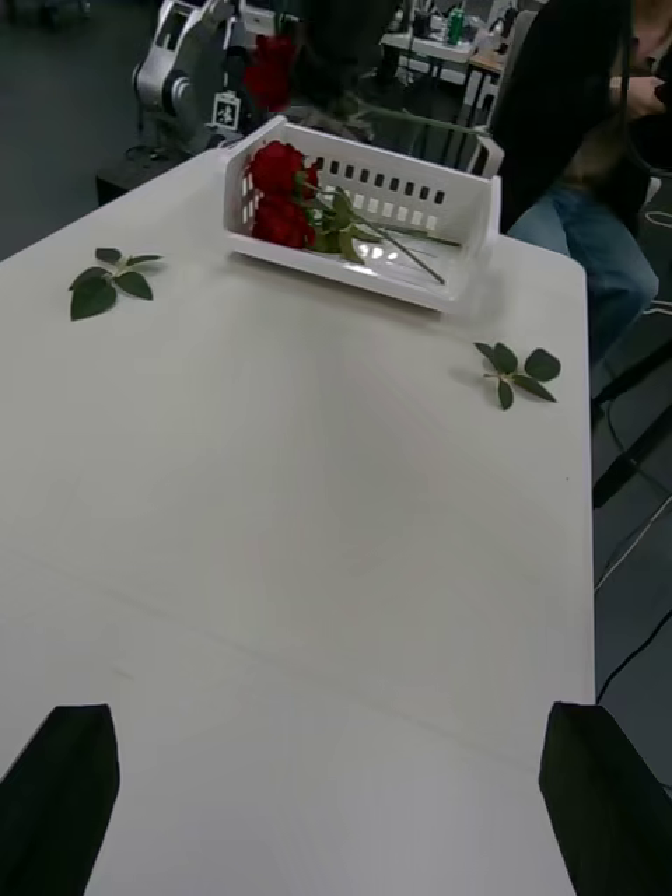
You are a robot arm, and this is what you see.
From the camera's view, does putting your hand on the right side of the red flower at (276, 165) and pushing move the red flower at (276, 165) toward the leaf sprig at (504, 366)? No.
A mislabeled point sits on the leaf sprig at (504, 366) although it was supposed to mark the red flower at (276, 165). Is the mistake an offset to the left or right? Right.
